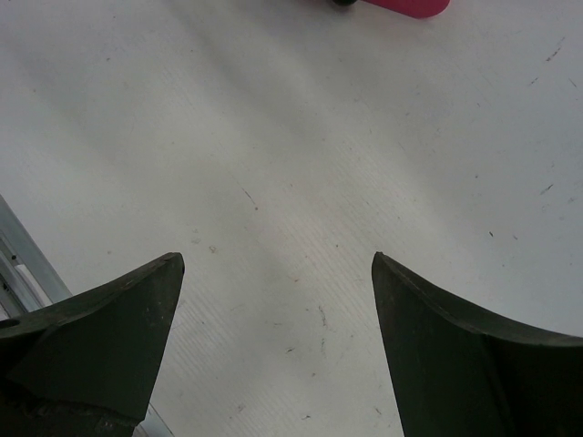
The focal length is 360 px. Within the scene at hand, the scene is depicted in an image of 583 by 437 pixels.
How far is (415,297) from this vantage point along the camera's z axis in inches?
3.91

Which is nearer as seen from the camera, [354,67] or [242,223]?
[242,223]

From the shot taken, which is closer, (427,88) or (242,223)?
(242,223)

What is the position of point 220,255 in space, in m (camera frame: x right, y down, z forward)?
(-0.057, 0.025, 0.286)

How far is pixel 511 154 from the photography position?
0.317 m

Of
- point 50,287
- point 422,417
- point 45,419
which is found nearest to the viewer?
point 45,419

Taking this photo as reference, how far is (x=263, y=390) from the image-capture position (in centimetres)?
27.1

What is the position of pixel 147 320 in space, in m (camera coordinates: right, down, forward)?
(-0.047, 0.031, 0.114)

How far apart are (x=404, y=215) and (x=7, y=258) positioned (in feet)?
1.051

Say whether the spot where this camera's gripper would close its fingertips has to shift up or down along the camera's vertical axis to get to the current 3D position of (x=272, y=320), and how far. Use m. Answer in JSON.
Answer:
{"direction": "down", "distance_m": 0.059}

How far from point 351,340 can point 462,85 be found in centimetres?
24.9

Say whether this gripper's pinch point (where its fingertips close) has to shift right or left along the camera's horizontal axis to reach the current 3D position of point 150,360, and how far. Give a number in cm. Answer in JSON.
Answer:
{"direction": "left", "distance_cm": 4.1}

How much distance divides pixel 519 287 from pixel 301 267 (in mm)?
185

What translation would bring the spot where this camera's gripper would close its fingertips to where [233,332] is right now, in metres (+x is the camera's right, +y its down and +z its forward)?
(-0.039, 0.068, 0.127)

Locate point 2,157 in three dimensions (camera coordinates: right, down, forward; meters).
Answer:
(-0.236, -0.055, 0.287)

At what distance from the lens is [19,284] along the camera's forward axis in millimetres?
273

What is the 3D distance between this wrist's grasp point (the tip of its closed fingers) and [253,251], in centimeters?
14.1

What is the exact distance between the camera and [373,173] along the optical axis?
305 millimetres

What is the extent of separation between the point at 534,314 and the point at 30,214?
0.419 metres

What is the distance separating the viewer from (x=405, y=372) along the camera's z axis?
0.109 m

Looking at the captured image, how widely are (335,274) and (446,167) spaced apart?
137 mm

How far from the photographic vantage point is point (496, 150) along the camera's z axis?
31.6cm

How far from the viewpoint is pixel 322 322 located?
11.10 inches

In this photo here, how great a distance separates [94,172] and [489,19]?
15.24 inches

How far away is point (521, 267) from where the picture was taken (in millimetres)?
300

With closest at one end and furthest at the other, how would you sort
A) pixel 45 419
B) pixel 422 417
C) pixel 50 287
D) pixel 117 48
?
1. pixel 45 419
2. pixel 422 417
3. pixel 50 287
4. pixel 117 48
